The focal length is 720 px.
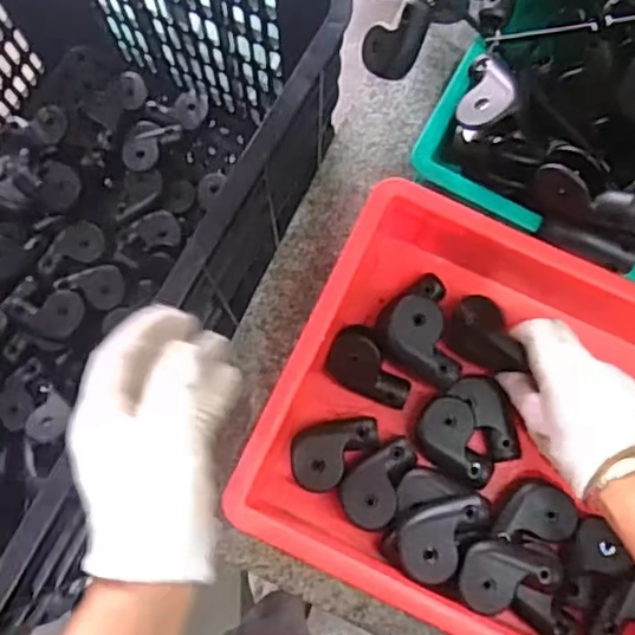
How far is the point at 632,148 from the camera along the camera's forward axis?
20.53 inches

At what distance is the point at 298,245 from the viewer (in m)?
0.590

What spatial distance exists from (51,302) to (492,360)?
0.398 meters

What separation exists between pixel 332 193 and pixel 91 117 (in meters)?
0.289

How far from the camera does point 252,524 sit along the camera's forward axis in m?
0.466

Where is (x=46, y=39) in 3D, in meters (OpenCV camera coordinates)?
(-0.285, -0.293, 0.752)

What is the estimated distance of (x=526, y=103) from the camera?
54.5cm

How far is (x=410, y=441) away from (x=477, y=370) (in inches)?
2.91

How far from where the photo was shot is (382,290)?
0.572 m

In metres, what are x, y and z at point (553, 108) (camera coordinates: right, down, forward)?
(0.180, -0.159, 0.539)

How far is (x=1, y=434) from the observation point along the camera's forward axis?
0.643 metres

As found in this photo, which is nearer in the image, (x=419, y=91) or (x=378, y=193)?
(x=378, y=193)

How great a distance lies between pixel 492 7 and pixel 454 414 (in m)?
0.302

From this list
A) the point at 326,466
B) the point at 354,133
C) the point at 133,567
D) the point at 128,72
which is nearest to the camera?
the point at 133,567

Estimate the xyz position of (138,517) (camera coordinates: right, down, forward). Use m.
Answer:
(-0.082, 0.092, 0.333)

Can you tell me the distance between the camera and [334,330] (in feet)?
1.840

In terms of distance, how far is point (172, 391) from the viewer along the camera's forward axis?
35.2 cm

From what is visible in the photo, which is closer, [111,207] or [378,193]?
[378,193]

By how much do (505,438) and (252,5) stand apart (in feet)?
1.272

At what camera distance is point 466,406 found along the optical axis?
0.539 metres

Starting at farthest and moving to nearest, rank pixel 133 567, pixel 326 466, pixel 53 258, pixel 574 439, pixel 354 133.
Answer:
pixel 53 258
pixel 354 133
pixel 326 466
pixel 574 439
pixel 133 567

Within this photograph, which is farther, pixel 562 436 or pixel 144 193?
pixel 144 193

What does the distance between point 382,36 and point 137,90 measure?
31.3 cm
